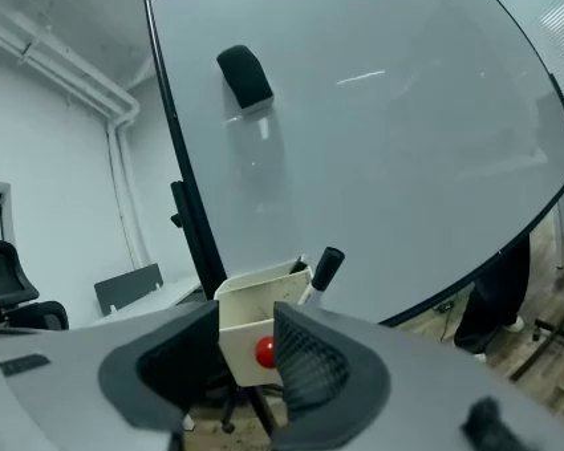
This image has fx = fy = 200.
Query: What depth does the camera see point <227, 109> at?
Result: Approximately 277 millimetres.
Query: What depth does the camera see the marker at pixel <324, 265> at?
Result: Approximately 185 millimetres.
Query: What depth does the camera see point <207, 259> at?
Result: Approximately 286 millimetres.
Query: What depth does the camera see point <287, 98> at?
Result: Approximately 278 millimetres.
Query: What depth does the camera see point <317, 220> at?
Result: Approximately 289 millimetres.
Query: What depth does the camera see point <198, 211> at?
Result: Approximately 283 millimetres.
